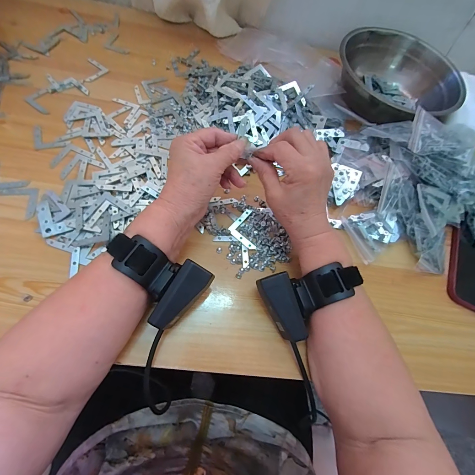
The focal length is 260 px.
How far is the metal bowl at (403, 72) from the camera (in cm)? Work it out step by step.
Edge pixels: (340, 78), (463, 78)
Physical span ≈ 21.3 cm
Apparent span = 463 - 340 = 123 px
Distance = focal length · physical span / apparent span = 260 · 21.3 / 123 = 45.0 cm
